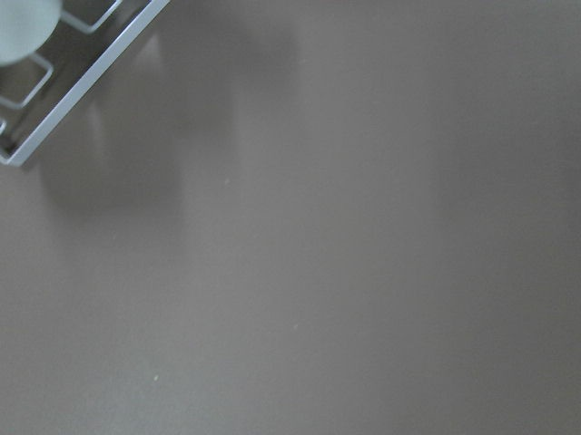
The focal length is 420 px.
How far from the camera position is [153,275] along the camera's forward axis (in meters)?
0.342

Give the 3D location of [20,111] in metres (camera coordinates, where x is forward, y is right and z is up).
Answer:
(0.364, -0.234, 0.095)

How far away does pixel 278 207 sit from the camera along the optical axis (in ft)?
1.082

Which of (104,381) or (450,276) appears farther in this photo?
(104,381)

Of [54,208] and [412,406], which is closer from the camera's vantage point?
[412,406]

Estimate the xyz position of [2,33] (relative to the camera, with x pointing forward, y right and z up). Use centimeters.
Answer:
(25.3, -17.5, 11.3)

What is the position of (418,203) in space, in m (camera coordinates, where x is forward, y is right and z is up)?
(0.315, 0.095, 0.012)

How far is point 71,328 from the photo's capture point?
350mm

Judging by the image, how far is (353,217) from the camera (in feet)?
1.054

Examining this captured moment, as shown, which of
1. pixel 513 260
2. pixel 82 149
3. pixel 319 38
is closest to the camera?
pixel 513 260

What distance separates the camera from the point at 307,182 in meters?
0.327

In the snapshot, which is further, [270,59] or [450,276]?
[270,59]

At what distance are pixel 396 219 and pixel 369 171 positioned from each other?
0.042 meters

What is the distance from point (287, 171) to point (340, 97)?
71 millimetres

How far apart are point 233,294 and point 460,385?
0.594 feet

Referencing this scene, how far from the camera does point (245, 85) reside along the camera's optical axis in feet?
1.105

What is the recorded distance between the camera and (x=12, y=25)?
0.830 ft

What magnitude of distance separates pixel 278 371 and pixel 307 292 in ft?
0.213

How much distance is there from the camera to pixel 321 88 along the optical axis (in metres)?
0.328

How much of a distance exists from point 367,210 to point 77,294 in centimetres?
24.7

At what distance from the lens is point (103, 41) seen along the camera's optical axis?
354 mm

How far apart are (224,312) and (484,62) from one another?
27.3 cm

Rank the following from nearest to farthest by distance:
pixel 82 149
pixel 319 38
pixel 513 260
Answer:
pixel 513 260
pixel 319 38
pixel 82 149
